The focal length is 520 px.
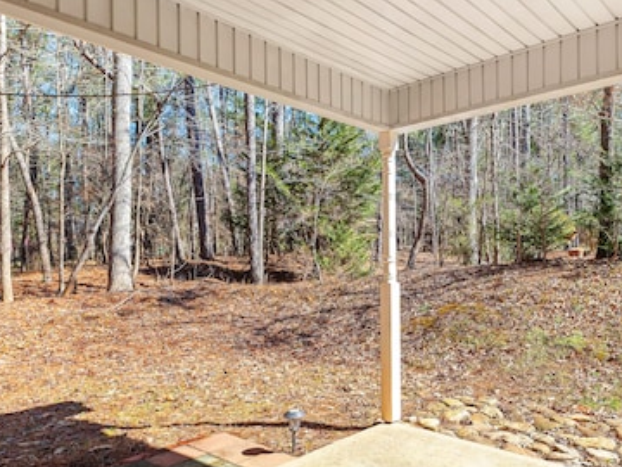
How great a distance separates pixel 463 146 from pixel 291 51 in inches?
429

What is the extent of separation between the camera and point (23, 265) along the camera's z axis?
16829 millimetres

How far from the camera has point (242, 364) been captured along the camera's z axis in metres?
6.20

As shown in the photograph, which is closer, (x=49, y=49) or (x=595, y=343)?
(x=595, y=343)

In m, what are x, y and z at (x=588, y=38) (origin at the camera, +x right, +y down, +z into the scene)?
(1.67, -1.17, 2.97)

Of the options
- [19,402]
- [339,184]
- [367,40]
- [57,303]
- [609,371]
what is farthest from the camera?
[339,184]

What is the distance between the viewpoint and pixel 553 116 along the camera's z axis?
10888 mm

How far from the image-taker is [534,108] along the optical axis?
13046mm

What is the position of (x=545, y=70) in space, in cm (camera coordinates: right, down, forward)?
(150, -104, 319)

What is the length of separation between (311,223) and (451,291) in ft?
12.4

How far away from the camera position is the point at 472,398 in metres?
4.53

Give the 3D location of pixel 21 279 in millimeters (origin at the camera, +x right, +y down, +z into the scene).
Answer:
(-6611, 1132, 13201)

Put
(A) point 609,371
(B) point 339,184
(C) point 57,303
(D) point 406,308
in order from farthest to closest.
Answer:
(B) point 339,184
(C) point 57,303
(D) point 406,308
(A) point 609,371

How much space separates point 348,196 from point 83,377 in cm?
577

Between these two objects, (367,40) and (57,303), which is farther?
(57,303)

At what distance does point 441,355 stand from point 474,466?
2672 mm

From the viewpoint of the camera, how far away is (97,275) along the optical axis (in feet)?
40.5

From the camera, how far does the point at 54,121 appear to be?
459 inches

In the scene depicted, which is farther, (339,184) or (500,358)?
(339,184)

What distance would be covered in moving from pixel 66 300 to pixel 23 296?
191cm

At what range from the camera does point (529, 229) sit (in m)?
8.31

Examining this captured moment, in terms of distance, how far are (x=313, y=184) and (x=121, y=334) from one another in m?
4.46

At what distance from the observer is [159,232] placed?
13759mm
